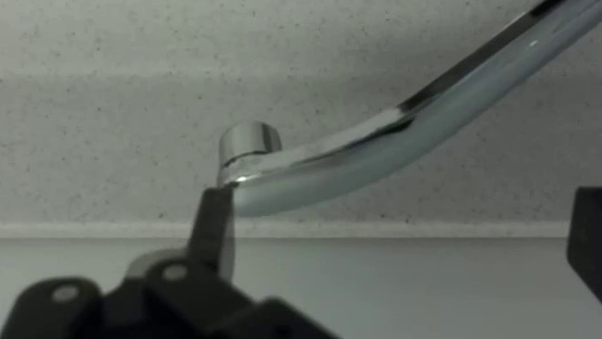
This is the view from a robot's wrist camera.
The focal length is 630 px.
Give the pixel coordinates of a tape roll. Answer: I can't see the tape roll here.
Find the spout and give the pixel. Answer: x=481, y=75
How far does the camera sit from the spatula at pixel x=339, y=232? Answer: There isn't a spatula in this view.
